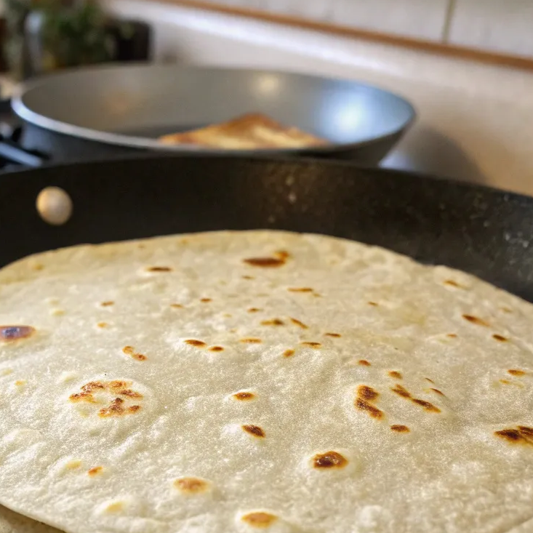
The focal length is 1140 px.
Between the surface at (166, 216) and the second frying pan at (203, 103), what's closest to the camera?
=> The surface at (166, 216).
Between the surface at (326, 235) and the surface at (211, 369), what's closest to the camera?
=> The surface at (211, 369).
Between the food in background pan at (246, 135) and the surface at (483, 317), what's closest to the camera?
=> The surface at (483, 317).
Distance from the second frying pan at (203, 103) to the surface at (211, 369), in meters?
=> Roughly 0.344 m.
